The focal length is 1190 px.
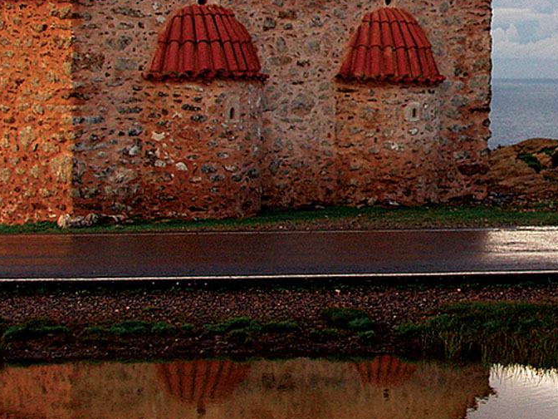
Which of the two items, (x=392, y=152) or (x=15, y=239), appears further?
(x=392, y=152)

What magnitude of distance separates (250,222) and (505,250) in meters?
5.58

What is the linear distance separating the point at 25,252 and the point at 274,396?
288 inches

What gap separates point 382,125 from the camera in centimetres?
2237

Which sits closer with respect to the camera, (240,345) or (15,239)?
(240,345)

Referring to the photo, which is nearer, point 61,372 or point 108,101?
point 61,372

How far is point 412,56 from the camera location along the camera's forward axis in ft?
73.4

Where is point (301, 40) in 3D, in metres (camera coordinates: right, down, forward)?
(0.41, -3.15, 22.19)

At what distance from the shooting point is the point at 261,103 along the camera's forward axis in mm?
21509

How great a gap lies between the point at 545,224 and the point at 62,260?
7839 mm

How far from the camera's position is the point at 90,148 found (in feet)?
66.1

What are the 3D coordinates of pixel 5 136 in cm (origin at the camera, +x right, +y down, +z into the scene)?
(-462, -126, 2116)

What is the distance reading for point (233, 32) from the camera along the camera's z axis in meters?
20.9

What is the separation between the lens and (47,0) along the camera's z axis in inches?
791

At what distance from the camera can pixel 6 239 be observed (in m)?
18.7

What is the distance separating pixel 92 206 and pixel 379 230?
4895 millimetres

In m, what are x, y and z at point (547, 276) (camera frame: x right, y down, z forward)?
(3.15, 0.79, 13.75)

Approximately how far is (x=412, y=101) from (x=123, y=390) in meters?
12.7

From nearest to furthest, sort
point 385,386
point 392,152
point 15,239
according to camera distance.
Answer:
point 385,386
point 15,239
point 392,152

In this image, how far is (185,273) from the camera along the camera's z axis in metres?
14.5

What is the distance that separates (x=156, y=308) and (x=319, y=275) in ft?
6.63

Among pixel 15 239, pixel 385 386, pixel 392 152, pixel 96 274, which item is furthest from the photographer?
pixel 392 152

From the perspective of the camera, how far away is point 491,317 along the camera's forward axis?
40.0ft
